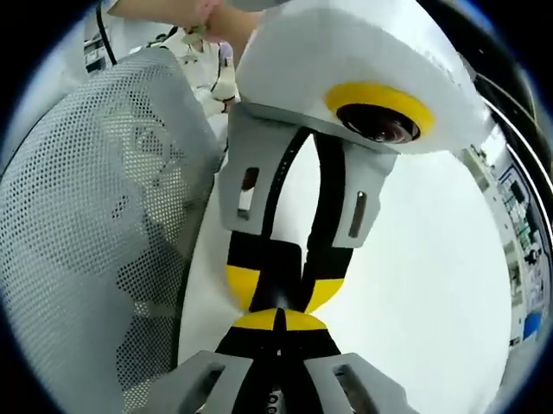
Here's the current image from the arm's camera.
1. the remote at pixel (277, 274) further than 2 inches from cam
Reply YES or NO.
YES
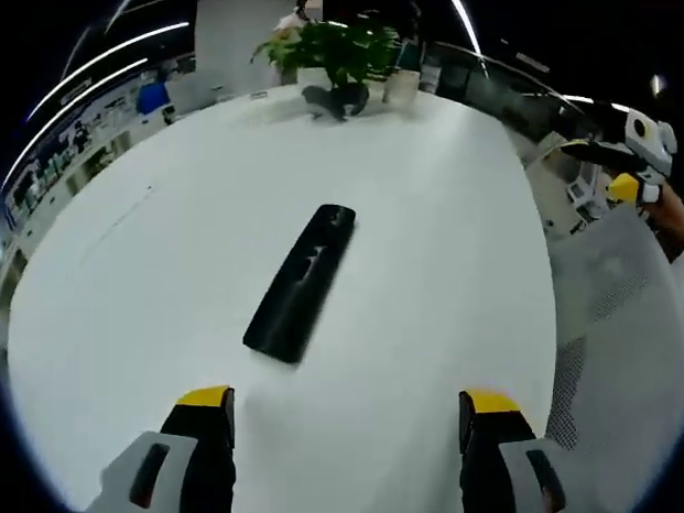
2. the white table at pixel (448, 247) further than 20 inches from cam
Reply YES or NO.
NO
